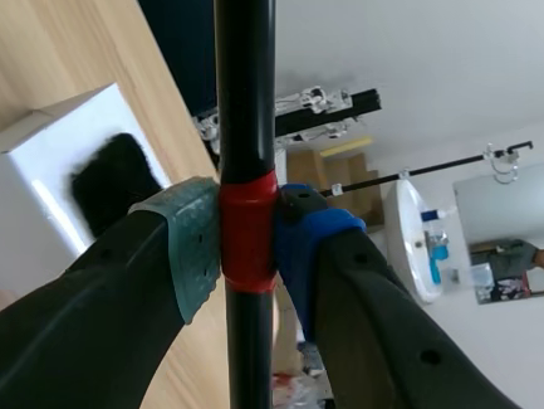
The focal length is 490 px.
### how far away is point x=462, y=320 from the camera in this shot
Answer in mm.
about 2369 mm

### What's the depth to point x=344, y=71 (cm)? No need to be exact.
about 188 cm

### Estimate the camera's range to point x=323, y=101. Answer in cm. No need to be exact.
about 179 cm

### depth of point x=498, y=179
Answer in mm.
about 2361 mm

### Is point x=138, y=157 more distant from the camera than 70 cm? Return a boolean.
false

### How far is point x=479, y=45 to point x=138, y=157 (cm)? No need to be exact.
about 175 cm

